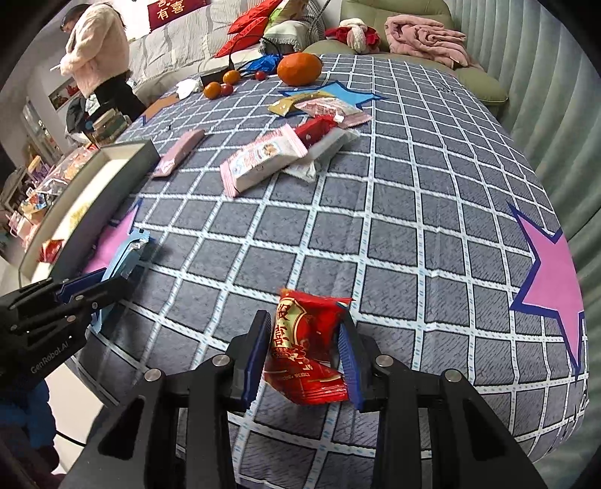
Operator: The surface at (281,442) further away than the surface at (471,166)?
Robot: no
Operator: Checking: how far is the red snack packet near (306,350) from my camera right now? (Unit: inches) Just the number.
Robot: 4.0
